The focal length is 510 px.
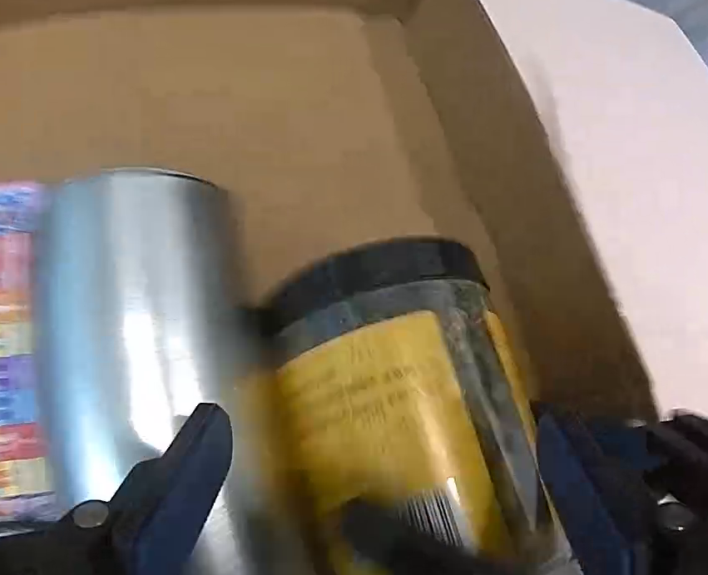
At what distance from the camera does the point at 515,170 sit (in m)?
0.24

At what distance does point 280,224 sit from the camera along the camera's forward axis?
0.23m

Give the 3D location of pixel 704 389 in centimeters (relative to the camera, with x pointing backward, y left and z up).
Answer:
(-28.2, -23.5, -7.2)

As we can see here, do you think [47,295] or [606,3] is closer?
[47,295]

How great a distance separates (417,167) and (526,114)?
64mm

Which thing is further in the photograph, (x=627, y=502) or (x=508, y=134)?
(x=508, y=134)

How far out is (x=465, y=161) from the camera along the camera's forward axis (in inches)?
10.59

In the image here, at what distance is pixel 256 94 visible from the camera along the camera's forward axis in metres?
0.25

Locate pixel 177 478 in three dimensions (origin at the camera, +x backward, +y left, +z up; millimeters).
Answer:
(-85, 33, -35)

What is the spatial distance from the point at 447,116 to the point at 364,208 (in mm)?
85

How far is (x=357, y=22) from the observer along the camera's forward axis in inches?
11.68

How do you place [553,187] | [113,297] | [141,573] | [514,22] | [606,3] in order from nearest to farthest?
1. [141,573]
2. [113,297]
3. [553,187]
4. [514,22]
5. [606,3]

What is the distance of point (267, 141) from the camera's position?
241 mm

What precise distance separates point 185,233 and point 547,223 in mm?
161

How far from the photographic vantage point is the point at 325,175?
0.800 ft

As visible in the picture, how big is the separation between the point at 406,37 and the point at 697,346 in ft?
0.96

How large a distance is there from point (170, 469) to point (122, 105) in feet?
0.67

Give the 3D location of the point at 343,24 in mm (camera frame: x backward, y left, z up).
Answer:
(-291, 9, 165)

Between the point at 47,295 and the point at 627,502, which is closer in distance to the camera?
the point at 627,502

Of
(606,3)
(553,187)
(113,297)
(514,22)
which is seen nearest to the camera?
(113,297)

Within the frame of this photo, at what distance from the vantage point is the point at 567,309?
214 mm

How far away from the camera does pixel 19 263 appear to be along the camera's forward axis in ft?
0.50

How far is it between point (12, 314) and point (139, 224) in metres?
0.06
